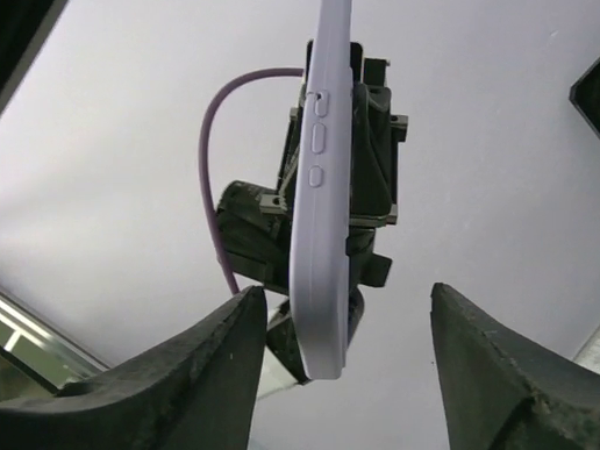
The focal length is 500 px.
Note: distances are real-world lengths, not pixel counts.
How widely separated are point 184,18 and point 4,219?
0.441 metres

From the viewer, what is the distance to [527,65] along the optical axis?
70.3cm

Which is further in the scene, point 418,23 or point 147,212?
point 147,212

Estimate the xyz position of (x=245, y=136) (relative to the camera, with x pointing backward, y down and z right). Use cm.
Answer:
(-78.8, -13.5, -8.1)

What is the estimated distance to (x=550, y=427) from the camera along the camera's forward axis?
5.8cm

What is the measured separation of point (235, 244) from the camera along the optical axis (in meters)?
0.391

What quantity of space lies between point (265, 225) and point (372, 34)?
47.3 cm

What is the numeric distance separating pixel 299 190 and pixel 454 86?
0.656 metres

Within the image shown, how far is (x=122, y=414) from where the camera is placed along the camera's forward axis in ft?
0.205

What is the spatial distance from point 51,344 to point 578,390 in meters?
0.904

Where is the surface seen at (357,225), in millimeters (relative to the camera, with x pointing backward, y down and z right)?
(-284, 0, 33)

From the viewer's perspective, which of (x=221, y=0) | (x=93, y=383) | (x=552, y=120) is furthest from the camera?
(x=221, y=0)

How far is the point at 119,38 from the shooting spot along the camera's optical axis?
801 millimetres

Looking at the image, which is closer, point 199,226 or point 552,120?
point 552,120

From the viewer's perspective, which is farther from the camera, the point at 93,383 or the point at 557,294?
the point at 557,294

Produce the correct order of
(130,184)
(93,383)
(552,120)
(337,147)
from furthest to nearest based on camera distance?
(130,184) > (552,120) > (337,147) > (93,383)

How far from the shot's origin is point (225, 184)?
2.629 ft

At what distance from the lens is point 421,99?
2.411 feet

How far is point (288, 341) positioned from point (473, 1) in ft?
1.895

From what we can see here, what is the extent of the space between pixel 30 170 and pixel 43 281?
0.600 ft

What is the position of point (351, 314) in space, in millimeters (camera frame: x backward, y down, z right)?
(-405, 73, 43)

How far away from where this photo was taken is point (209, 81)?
785 millimetres

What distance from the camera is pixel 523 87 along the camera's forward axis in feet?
2.321
